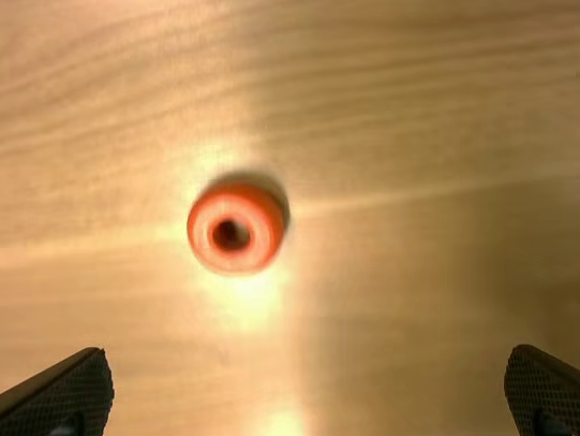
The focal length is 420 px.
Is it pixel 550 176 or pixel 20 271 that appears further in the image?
pixel 20 271

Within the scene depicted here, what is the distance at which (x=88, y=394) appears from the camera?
2.91 inches

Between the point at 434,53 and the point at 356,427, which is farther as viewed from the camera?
the point at 356,427

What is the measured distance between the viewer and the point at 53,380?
0.071m

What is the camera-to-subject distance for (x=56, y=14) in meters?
0.176

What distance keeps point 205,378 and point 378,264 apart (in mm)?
118

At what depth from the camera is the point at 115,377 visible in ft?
0.786

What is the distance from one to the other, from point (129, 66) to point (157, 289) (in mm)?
108

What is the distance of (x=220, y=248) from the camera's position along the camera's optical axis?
0.613 ft

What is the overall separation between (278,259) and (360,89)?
0.287 ft

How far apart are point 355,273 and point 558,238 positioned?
0.097 meters

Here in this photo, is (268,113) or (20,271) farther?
(20,271)

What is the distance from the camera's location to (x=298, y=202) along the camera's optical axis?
0.644ft

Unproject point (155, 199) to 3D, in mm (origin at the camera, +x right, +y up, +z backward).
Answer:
(-63, 9, -201)

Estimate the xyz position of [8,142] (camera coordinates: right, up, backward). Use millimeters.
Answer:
(-130, 35, -197)

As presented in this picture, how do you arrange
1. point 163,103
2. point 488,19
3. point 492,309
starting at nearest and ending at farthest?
point 488,19 < point 163,103 < point 492,309

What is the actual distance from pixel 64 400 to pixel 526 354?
0.081 metres

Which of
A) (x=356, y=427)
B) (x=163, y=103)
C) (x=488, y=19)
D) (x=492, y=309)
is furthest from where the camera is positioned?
(x=356, y=427)

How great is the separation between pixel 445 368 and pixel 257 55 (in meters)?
0.184

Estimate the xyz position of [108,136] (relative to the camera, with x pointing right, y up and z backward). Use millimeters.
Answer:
(-82, 36, -192)

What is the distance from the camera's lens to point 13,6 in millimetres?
177

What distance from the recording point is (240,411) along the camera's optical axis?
9.51 inches

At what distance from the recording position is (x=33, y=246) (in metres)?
0.214
